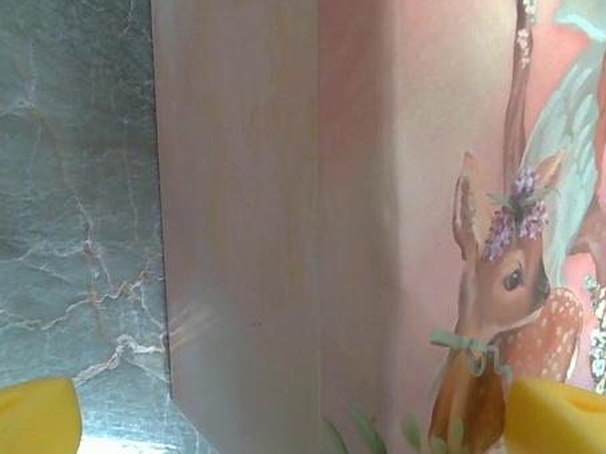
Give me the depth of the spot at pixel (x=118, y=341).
13.8 centimetres.
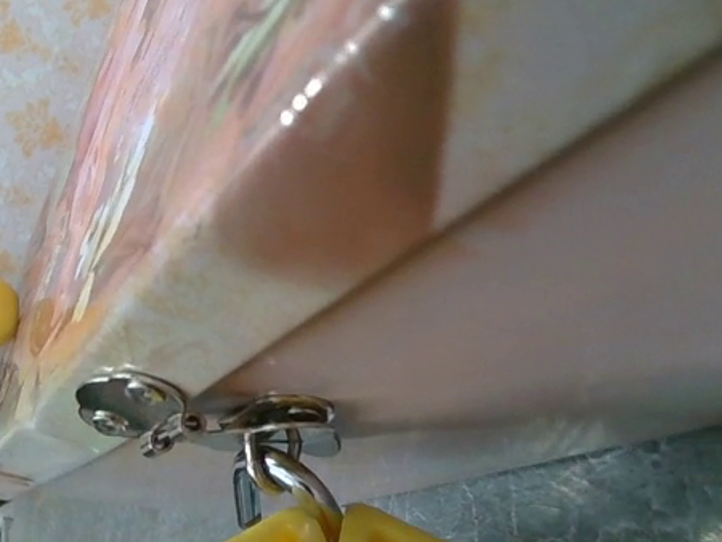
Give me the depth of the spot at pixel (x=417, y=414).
9.6 centimetres.
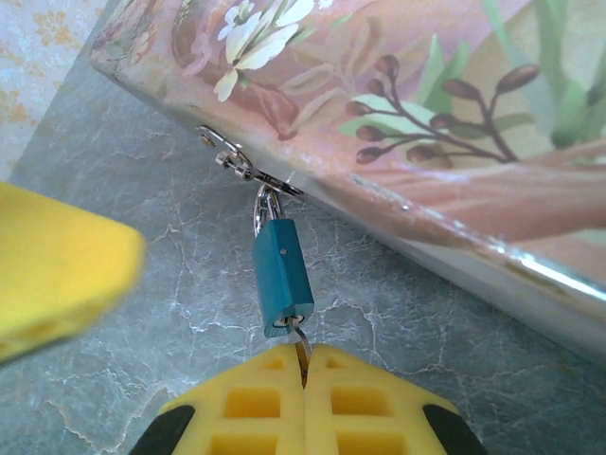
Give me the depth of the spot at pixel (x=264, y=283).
9.4 centimetres.
